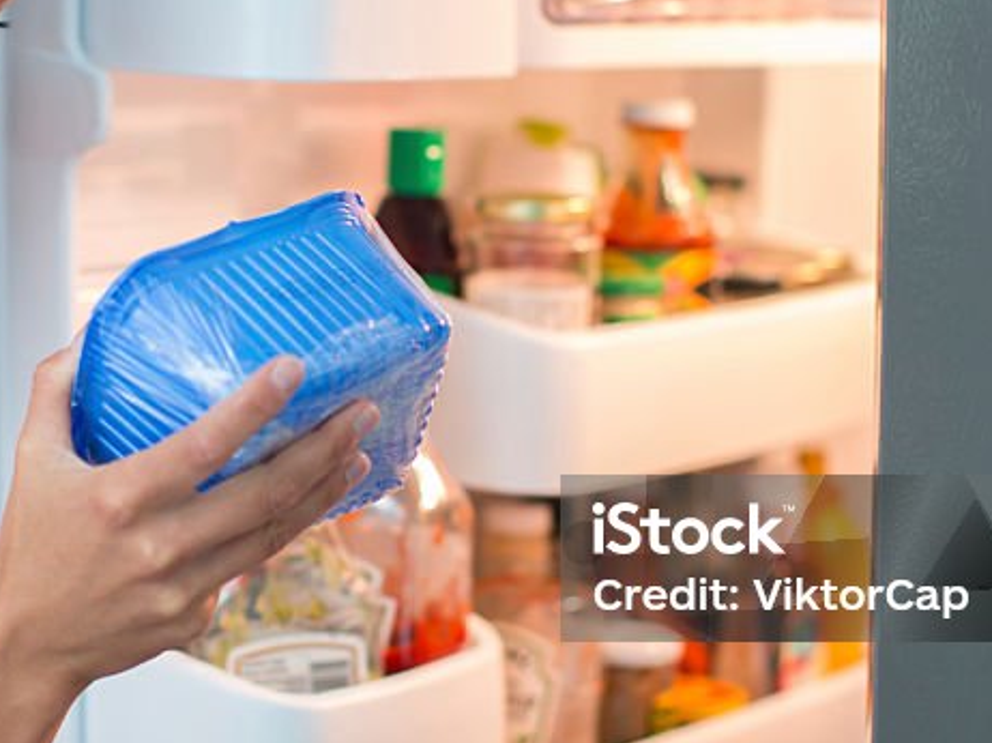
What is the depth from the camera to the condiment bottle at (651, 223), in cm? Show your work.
Edge pixels: (658, 98), (658, 316)
True size parallel to the image plane ≈ 13.3 cm
Size in the image = 316 − 98 = 218 px
Focal length ≈ 2010 px
Depth = focal length × true size ÷ size in the image = 2010 × 13.3 ÷ 218 = 122.6 cm
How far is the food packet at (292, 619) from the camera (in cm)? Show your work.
Edge pixels: (188, 649), (387, 648)
True size parallel to the image plane ≈ 10.2 cm
Size in the image = √((387 − 188)² + (649 − 648)²) = 199 px
Depth = focal length × true size ÷ size in the image = 2010 × 10.2 ÷ 199 = 103.0 cm
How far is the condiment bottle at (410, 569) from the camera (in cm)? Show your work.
Edge pixels: (407, 476), (462, 648)
True size parallel to the image plane ≈ 9.6 cm
Size in the image = √((462 − 407)² + (648 − 476)²) = 181 px
Depth = focal length × true size ÷ size in the image = 2010 × 9.6 ÷ 181 = 106.6 cm
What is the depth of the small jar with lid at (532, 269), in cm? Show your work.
Edge pixels: (467, 271), (598, 271)
True size parallel to the image plane ≈ 7.6 cm
Size in the image = 598 − 467 = 131 px
Depth = focal length × true size ÷ size in the image = 2010 × 7.6 ÷ 131 = 116.6 cm
